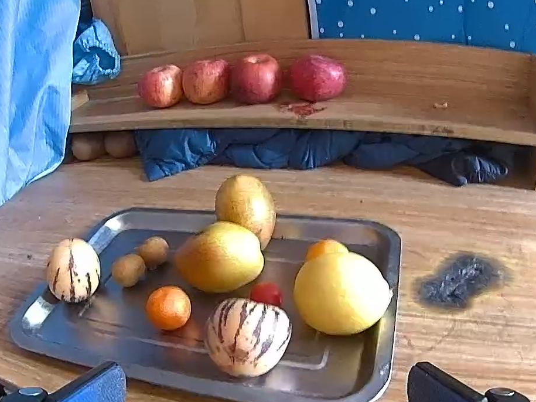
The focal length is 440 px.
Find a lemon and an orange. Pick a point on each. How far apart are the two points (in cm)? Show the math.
Lemon: at (341, 291), depth ≈ 27.1 cm
Orange: at (168, 307), depth ≈ 31.1 cm
Gap across the image ≈ 11.8 cm
Depth gap = 31.1 − 27.1 = 4.0 cm
Straight-line distance = √(gap across the image² + depth gap²) = √(11.8² + 4.0²) = 12.5 cm
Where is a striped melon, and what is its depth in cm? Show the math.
Position in the image: (246, 333)
Opposite edges: (205, 329), (286, 348)
Apparent span = √((286 − 205)² + (348 − 329)²) = 83 px
Actual span ≈ 5.0 cm
Depth = focal length × actual span / apparent span = 440 × 5.0 / 83 = 26.5 cm
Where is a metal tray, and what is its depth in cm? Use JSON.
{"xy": [324, 373], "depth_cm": 27.6}
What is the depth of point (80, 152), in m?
0.606
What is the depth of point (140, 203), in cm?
49.3
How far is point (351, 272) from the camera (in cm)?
27.5
